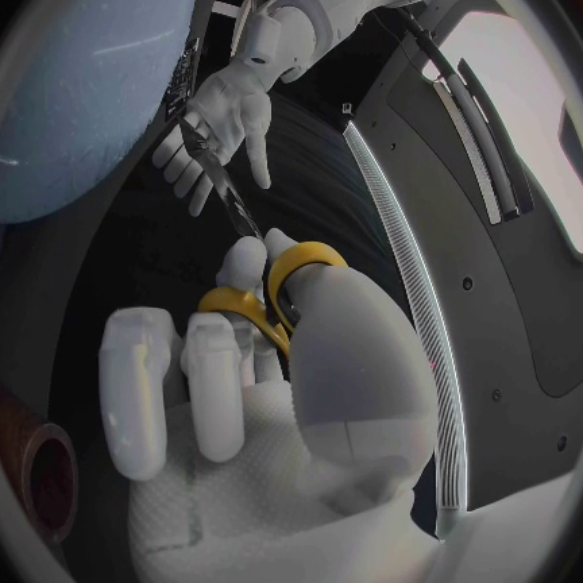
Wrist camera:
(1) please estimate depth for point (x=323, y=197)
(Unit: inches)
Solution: 45.1 inches
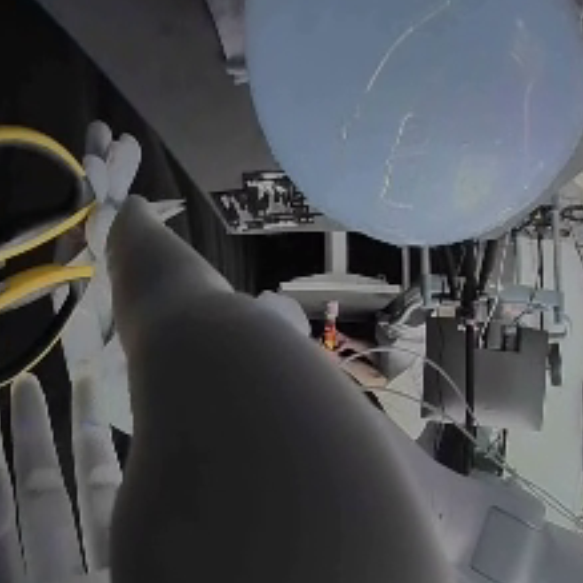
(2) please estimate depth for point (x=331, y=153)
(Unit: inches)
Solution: 7.0 inches
